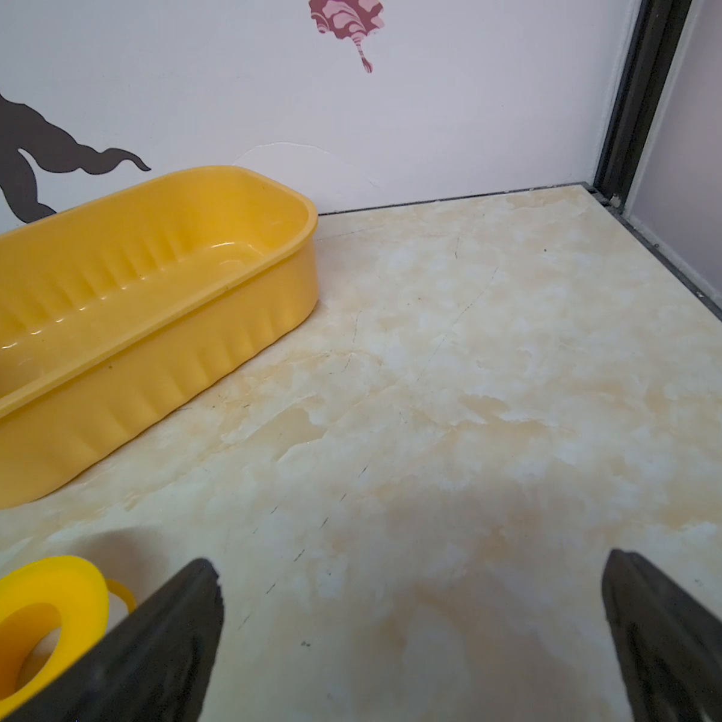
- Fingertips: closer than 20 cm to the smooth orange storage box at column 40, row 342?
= No.
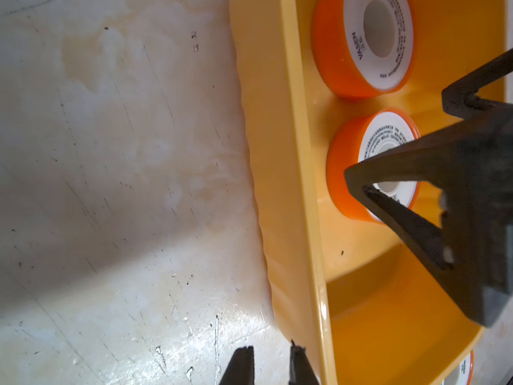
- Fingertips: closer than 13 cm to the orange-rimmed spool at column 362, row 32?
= No.
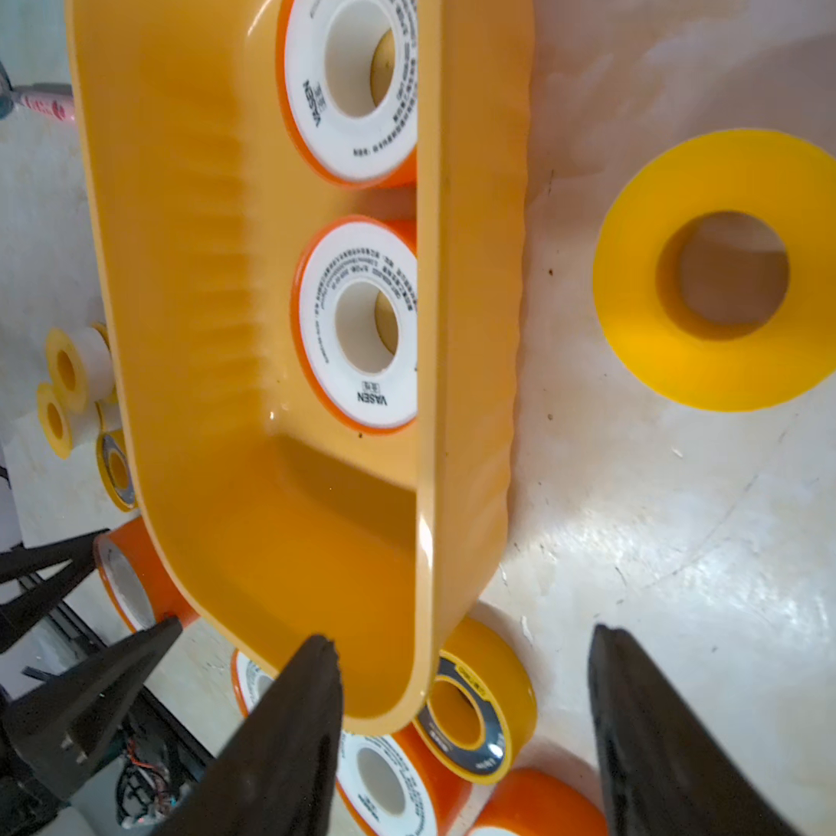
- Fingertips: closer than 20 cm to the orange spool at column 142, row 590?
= No.
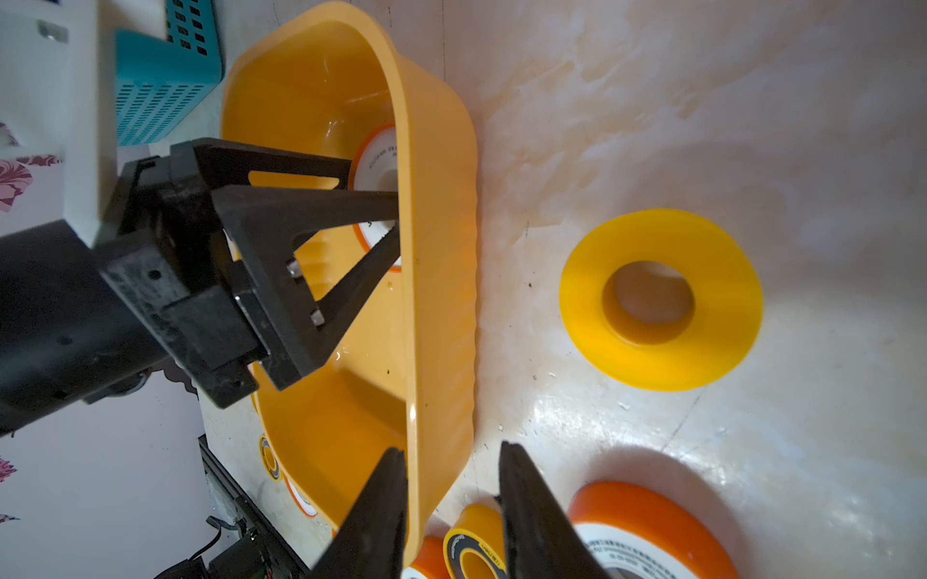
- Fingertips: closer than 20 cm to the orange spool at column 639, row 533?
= Yes.
